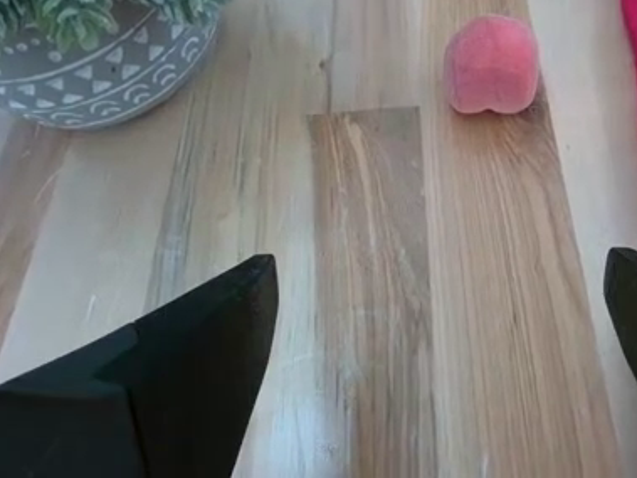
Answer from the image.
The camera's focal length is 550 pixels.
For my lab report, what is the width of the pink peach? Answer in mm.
30 mm
